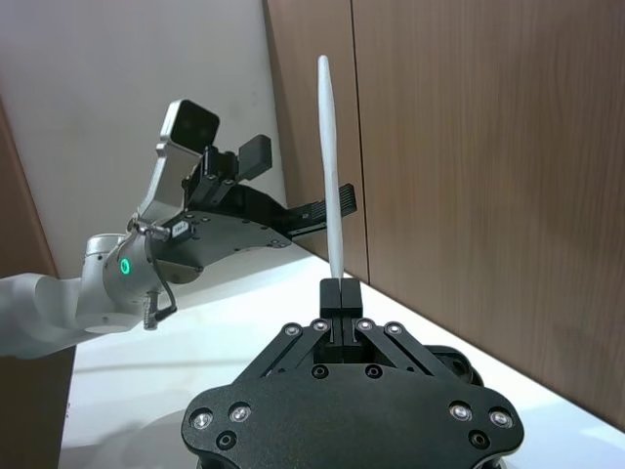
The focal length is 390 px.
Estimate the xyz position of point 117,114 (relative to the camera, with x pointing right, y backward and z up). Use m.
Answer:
(-0.415, -0.803, 0.252)

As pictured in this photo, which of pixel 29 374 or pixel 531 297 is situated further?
pixel 29 374

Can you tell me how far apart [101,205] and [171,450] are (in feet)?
2.011

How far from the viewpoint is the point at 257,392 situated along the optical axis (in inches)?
4.46

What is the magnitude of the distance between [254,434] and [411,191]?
0.506 m

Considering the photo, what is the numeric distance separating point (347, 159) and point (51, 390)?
2.889 ft

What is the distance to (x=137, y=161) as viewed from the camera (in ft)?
2.773

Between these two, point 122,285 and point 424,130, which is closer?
point 122,285

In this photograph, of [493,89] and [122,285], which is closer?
[122,285]

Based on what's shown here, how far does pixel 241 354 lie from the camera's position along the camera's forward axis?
558mm

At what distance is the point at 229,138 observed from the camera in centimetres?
92.0

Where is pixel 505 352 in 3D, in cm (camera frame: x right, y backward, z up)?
(23.7, -47.2, -14.6)

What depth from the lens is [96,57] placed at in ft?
2.490

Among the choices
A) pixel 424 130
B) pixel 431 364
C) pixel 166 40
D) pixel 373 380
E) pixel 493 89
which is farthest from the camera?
pixel 166 40

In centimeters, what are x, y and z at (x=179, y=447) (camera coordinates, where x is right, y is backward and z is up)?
(-14.5, -40.7, -22.8)

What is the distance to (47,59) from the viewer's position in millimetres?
727

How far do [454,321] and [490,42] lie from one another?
14.01 inches

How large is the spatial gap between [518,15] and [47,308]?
52.0cm

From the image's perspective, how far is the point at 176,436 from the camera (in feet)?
1.388

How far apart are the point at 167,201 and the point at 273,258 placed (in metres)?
0.557

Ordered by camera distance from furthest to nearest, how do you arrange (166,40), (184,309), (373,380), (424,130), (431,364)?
(166,40) > (184,309) > (424,130) > (431,364) > (373,380)

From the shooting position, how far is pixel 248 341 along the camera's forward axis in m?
0.590

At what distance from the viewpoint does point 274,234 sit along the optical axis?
282 millimetres
